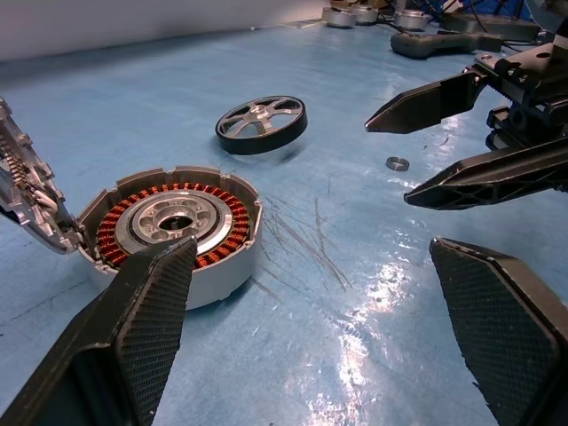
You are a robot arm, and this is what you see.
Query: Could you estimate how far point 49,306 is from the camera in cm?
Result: 16.3
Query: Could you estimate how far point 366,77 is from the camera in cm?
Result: 52.3
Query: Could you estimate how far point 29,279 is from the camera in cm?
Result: 17.5
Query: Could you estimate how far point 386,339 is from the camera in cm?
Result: 16.1
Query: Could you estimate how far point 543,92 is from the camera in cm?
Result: 16.9
